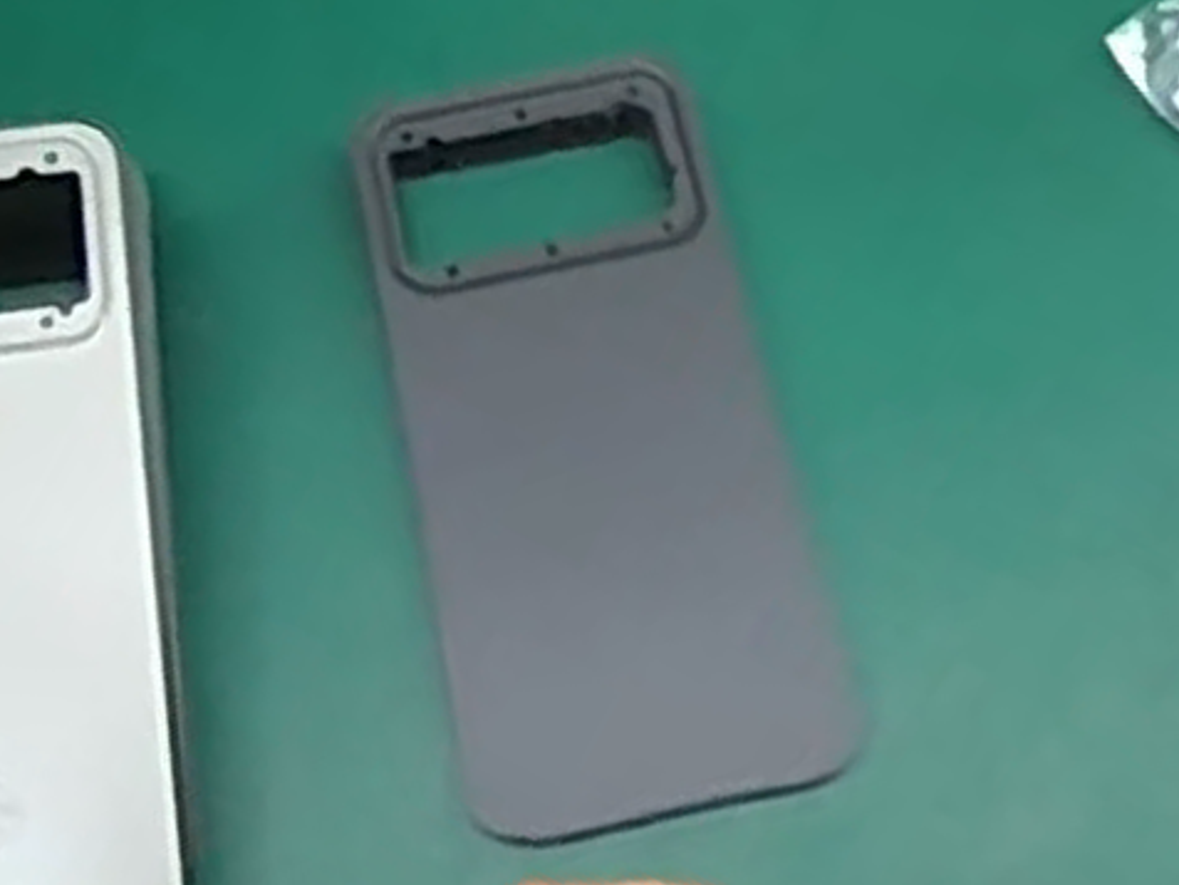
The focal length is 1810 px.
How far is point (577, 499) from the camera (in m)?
0.368
